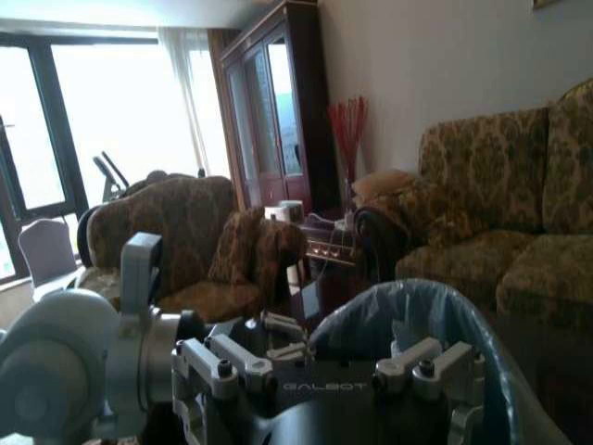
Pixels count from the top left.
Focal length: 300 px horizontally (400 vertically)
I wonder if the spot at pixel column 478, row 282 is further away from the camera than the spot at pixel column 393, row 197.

No

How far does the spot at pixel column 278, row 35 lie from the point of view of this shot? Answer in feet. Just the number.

9.9

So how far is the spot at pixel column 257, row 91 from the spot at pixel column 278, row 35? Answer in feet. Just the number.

2.2

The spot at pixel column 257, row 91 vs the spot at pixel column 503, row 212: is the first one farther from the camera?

Yes

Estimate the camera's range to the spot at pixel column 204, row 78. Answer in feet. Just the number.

13.6

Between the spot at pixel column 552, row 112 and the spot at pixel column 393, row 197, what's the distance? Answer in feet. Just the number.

2.9

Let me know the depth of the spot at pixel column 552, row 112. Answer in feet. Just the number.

5.3

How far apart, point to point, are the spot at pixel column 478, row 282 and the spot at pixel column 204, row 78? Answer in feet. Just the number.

12.8

